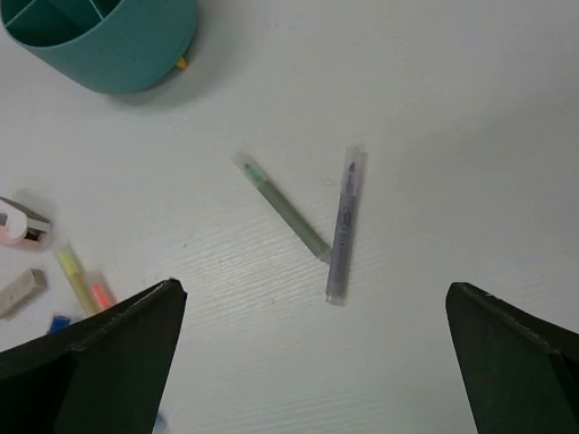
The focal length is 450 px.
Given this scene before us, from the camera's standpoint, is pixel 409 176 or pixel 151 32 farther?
pixel 151 32

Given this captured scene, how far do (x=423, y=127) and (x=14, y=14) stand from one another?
36.4 cm

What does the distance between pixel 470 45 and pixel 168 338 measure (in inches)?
12.51

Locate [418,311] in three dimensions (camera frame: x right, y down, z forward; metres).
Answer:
(0.089, 0.064, 0.300)

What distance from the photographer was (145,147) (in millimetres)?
421

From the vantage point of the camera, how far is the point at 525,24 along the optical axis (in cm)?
33.0

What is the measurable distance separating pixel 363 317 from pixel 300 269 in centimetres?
6.0

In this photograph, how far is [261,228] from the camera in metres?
0.358

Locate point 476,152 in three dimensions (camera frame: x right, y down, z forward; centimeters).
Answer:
(13.5, -4.7, 31.6)

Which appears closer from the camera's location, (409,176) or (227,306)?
(409,176)

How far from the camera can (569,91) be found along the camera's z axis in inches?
12.01

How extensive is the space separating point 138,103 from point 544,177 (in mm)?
359

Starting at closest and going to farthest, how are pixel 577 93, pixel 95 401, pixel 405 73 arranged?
1. pixel 95 401
2. pixel 577 93
3. pixel 405 73

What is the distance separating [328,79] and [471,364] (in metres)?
0.298

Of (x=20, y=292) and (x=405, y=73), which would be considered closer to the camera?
(x=405, y=73)

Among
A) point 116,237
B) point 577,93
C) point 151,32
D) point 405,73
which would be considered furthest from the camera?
point 116,237

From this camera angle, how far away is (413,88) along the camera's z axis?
34.6 centimetres

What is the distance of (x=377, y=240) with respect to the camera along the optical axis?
0.323 metres

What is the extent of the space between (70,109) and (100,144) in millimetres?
63

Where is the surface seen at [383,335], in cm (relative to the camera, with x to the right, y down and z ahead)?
(6.5, 8.2, 30.4)

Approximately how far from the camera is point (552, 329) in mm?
95

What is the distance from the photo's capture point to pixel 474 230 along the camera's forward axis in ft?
0.991

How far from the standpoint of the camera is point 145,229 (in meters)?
0.396
